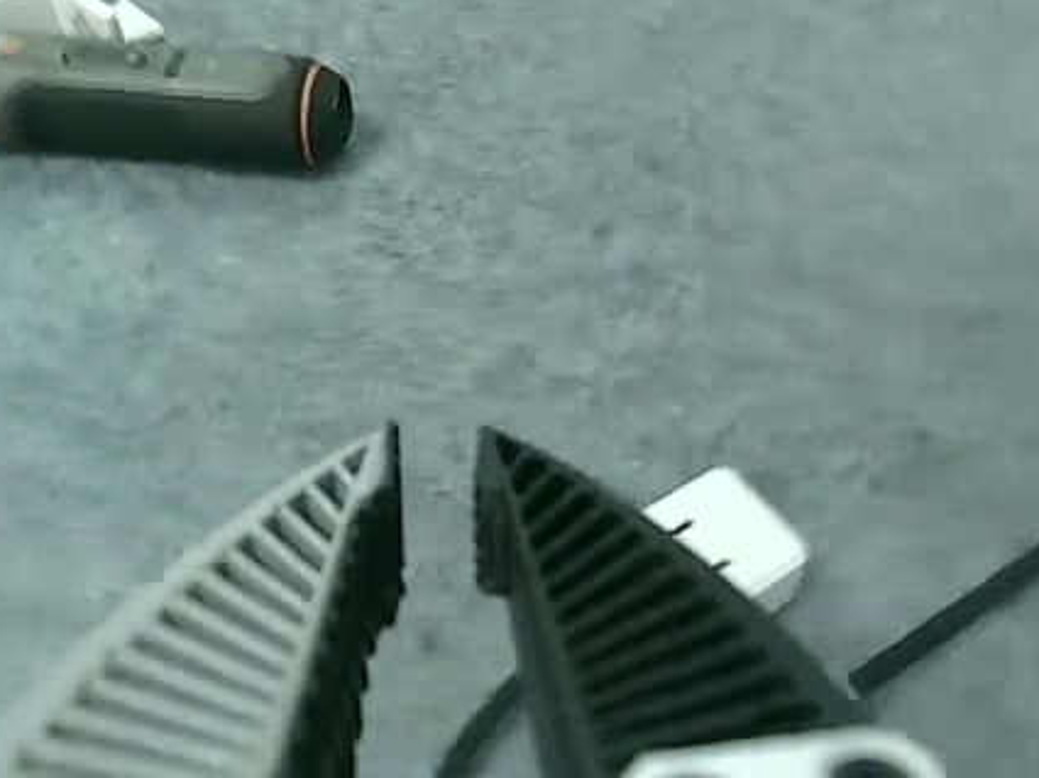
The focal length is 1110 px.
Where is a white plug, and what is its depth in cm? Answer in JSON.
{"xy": [715, 512], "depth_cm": 24.5}
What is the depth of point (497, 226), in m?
0.302
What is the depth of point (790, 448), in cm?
25.9
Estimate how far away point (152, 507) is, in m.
0.247
